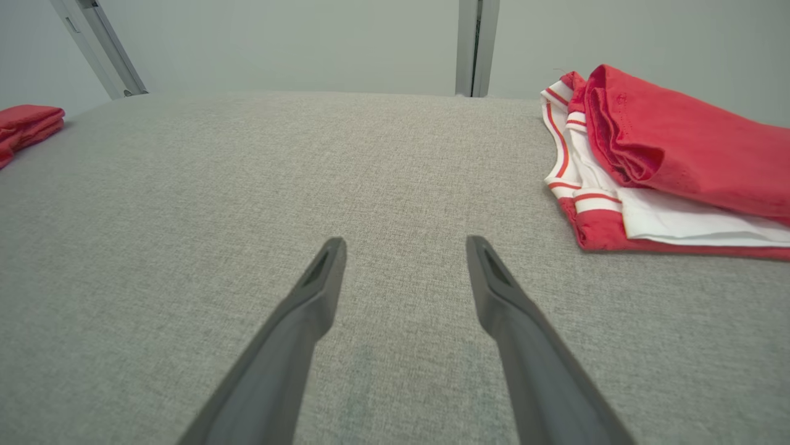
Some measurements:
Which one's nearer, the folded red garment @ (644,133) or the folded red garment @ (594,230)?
The folded red garment @ (594,230)

